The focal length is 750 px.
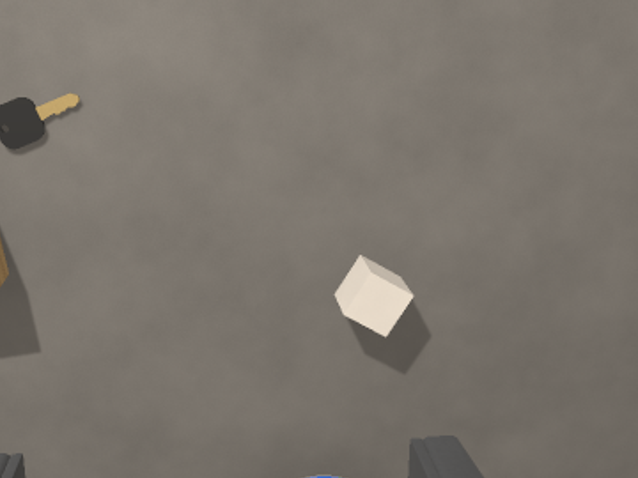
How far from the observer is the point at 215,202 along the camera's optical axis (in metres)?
0.39

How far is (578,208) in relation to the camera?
16.76 inches

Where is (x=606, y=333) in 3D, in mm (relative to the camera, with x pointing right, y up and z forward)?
(167, -55, 455)

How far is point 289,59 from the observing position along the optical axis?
37.4cm

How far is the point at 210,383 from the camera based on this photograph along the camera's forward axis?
425 millimetres

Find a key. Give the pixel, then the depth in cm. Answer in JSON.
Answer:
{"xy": [27, 119], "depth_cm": 35.9}

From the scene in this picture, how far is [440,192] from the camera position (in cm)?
41.0

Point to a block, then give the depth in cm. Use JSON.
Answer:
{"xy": [373, 296], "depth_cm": 39.4}

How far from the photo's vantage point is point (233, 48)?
1.205 feet

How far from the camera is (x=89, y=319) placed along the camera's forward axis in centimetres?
40.2

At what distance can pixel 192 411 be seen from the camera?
1.409ft

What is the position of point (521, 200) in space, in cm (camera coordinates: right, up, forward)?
(11.0, 2.1, 41.9)
